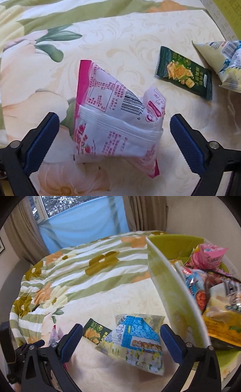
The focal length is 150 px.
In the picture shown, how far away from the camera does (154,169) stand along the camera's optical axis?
4.48 inches

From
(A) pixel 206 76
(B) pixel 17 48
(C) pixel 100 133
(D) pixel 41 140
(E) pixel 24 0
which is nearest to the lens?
(D) pixel 41 140

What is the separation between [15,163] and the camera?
5.1cm

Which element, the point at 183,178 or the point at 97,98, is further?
the point at 183,178

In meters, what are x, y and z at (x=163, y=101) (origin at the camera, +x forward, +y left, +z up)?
(0.110, -0.033, -0.003)

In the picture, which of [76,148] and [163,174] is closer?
[76,148]

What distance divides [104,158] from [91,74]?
8.8 cm

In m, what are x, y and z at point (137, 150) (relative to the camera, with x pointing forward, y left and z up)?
(0.095, -0.012, -0.037)

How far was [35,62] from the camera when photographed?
0.149m

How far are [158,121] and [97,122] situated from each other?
0.044 m

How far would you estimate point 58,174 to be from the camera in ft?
0.422

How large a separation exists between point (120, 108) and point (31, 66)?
0.398 ft

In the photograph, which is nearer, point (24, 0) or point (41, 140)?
point (41, 140)

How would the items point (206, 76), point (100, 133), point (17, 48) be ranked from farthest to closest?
point (206, 76), point (17, 48), point (100, 133)

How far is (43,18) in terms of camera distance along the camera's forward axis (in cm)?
35.8

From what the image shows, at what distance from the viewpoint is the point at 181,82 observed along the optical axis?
6.97 inches

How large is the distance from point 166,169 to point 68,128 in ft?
0.399

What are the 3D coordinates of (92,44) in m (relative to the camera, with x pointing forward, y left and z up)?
(0.172, 0.035, 0.067)

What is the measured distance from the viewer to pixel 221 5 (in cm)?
21.4

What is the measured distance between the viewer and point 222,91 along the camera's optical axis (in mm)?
204

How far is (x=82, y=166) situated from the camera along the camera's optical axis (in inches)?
5.40

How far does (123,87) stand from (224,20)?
30.3 centimetres

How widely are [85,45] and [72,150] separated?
0.124m
